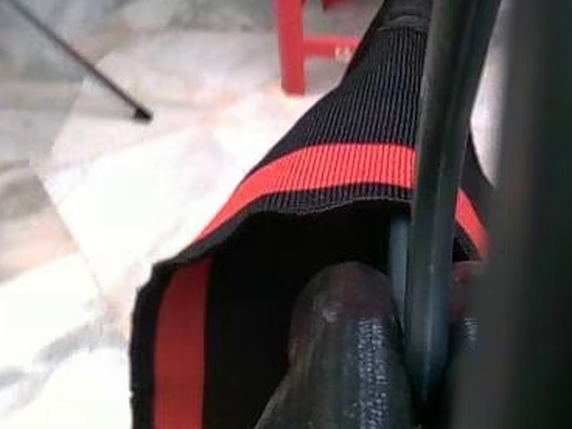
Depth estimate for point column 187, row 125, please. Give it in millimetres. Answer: Maybe 1233mm.
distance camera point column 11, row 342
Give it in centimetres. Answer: 100.5cm.
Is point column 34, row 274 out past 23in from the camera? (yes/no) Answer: Yes.
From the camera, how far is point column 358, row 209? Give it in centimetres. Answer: It's roughly 10.0cm from the lens.
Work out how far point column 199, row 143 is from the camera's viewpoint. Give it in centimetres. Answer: Point column 199, row 143 sits about 119.2cm away.
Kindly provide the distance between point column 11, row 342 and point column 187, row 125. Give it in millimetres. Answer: My estimate is 492mm.
